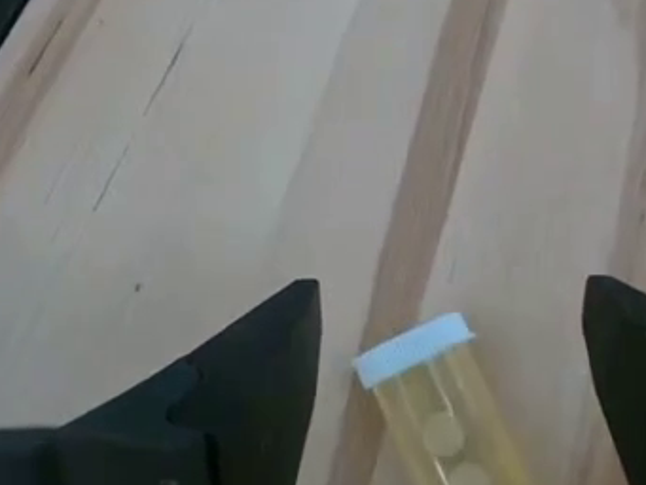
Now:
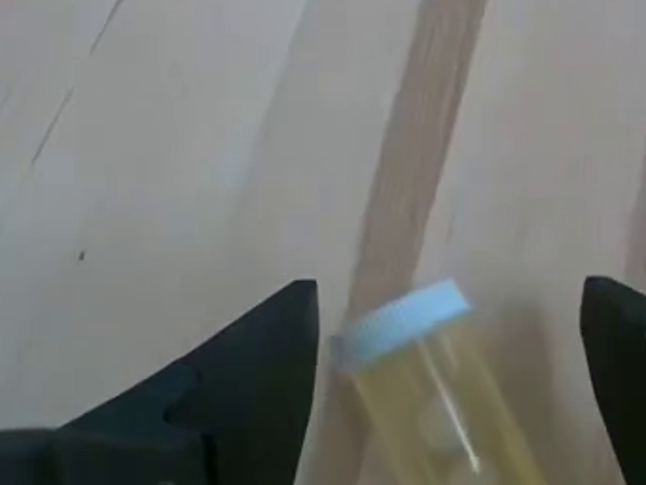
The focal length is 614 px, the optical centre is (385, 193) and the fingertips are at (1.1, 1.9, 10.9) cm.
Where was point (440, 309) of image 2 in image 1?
[447, 335]
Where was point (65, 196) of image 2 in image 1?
[123, 236]
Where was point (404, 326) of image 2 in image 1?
[417, 349]
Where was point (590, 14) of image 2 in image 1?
[574, 85]
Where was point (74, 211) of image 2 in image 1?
[131, 249]
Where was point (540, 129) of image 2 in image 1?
[531, 184]
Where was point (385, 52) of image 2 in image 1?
[398, 114]
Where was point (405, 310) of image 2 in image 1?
[414, 338]
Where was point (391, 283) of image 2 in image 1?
[401, 317]
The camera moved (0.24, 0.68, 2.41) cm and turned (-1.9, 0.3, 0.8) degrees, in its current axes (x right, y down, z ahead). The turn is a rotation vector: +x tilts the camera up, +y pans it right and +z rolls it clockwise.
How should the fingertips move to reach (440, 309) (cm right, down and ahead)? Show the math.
Match in image 1: (447, 335)
Lens distortion: small
Corrected for the turn = (447, 335) rotated by (1.9, -0.3, -0.8) degrees = (445, 313)
Parallax in x = 445 - 440 = 5 px, too small to triangulate
Depth ≈ 12.2 cm
Right of the camera = (x - centre x) × depth / focal length = (440 - 385) × 12.2 / 614 = 1.1 cm
Down from the camera = (y - centre y) × depth / focal length = (309 - 193) × 12.2 / 614 = 2.3 cm
From the fingertips = (right, down, depth) - fingertips = (1.1, 2.3, 12.2) - (1.1, 1.9, 10.9) = (0.0, 0.4, 1.3) cm
Between the fingers? maybe
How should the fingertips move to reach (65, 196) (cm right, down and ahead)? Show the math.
Match in image 1: (123, 236)
Lens distortion: small
Corrected for the turn = (123, 236) rotated by (1.9, -0.3, -0.8) degrees = (120, 219)
Parallax in x = 120 - 65 = 55 px
Pixels from centre = 120 - 385 = -265 px
Depth = (focal length × move right - pixels from centre × move ahead) / parallax = (614 × 0.24 - (-265) × 2.41) / 55 = (147.36 - (-638.65)) / 55 = 786.01 / 55 = 14.3 cm
Right of the camera = (x - centre x) × depth / focal length = (65 - 385) × 14.3 / 614 = -7.5 cm
Down from the camera = (y - centre y) × depth / focal length = (196 - 193) × 14.3 / 614 = 0.1 cm
From the fingertips = (right, down, depth) - fingertips = (-7.5, 0.1, 14.3) - (1.1, 1.9, 10.9) = (-8.6, -1.8, 3.4) cm
Between the fingers? no
